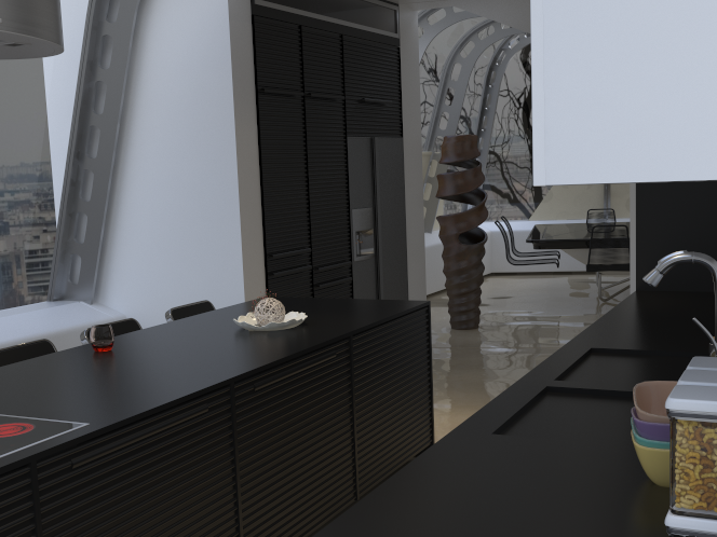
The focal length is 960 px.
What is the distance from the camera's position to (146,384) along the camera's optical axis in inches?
128

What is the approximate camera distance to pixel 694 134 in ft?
4.45

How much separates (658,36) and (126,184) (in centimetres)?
539

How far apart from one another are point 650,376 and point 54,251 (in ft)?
14.9

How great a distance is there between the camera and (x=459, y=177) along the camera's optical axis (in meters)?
8.86

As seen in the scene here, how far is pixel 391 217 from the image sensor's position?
7.95 metres

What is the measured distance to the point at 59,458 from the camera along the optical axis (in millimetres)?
2554

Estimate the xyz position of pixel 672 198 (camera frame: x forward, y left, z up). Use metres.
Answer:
(4.96, -1.61, 0.36)

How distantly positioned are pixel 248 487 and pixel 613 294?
7.80 metres

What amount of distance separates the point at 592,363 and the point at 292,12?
3.95 meters

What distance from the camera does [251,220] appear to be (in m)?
6.11

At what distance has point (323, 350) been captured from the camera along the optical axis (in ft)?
12.9

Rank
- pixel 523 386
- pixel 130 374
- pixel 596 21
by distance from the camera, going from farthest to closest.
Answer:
pixel 130 374
pixel 523 386
pixel 596 21

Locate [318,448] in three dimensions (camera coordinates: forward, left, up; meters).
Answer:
(3.91, 0.17, -0.74)

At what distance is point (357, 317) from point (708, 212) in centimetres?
188

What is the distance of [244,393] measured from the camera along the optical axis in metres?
3.40

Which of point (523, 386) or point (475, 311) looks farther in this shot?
point (475, 311)

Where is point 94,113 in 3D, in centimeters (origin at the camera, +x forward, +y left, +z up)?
(632, 174, 102)

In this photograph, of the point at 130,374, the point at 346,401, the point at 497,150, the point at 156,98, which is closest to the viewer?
the point at 130,374

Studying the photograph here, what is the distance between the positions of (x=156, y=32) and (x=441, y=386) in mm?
3070

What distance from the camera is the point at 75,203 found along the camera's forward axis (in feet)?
21.3

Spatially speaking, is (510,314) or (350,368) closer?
(350,368)

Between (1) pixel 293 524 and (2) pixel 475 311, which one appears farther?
(2) pixel 475 311
